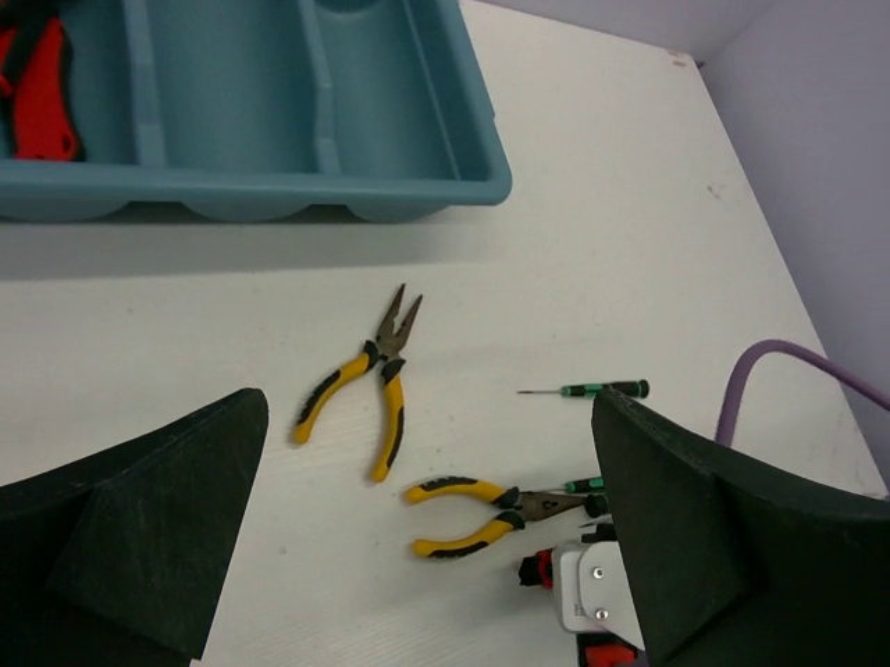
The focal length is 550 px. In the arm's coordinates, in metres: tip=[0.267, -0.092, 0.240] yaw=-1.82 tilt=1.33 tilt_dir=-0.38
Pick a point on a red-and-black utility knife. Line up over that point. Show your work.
Red-and-black utility knife: pixel (35, 47)
Going straight down, the gripper lands at: (265, 503)
Error right in the picture: about -0.191 m
Error up in the picture: about 0.277 m
Picture right, in the arm's axes = (cos(yaw), sin(yaw)) = (cos(-1.82), sin(-1.82)) = (-0.247, -0.969)
Picture up, in the arm's axes = (-sin(yaw), cos(yaw)) = (0.969, -0.247)
Move = error right * picture right + error up * picture up = -0.191 * (-0.247, -0.969) + 0.277 * (0.969, -0.247) = (0.316, 0.117) m
Goal = tip + move = (0.267, -0.092) + (0.316, 0.117) = (0.583, 0.025) m
Distance to move = sqrt(0.316^2 + 0.117^2) = 0.337 m
Lined up before the move (within 0.02 m)? 0.337 >= 0.02, so no
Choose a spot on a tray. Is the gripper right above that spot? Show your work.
Tray: pixel (239, 110)
Going straight down, the gripper lands at: (265, 503)
Error right in the picture: about -0.063 m
Error up in the picture: about 0.301 m
Picture right, in the arm's axes = (cos(yaw), sin(yaw)) = (cos(-1.82), sin(-1.82)) = (-0.247, -0.969)
Picture up, in the arm's axes = (-sin(yaw), cos(yaw)) = (0.969, -0.247)
Move = error right * picture right + error up * picture up = -0.063 * (-0.247, -0.969) + 0.301 * (0.969, -0.247) = (0.307, -0.013) m
Goal = tip + move = (0.267, -0.092) + (0.307, -0.013) = (0.574, -0.105) m
Distance to move = sqrt(0.307^2 + (-0.013)^2) = 0.307 m
Lined up (within 0.02 m)? 0.307 >= 0.02, so no
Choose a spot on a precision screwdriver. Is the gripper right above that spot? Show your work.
Precision screwdriver: pixel (576, 389)
Going straight down, the gripper lands at: (265, 503)
Error right in the picture: about 0.259 m
Error up in the picture: about 0.113 m
Picture right, in the arm's axes = (cos(yaw), sin(yaw)) = (cos(-1.82), sin(-1.82)) = (-0.247, -0.969)
Picture up, in the arm's axes = (-sin(yaw), cos(yaw)) = (0.969, -0.247)
Move = error right * picture right + error up * picture up = 0.259 * (-0.247, -0.969) + 0.113 * (0.969, -0.247) = (0.046, -0.279) m
Goal = tip + move = (0.267, -0.092) + (0.046, -0.279) = (0.313, -0.371) m
Distance to move = sqrt(0.046^2 + (-0.279)^2) = 0.283 m
Lined up (within 0.02 m)? 0.283 >= 0.02, so no
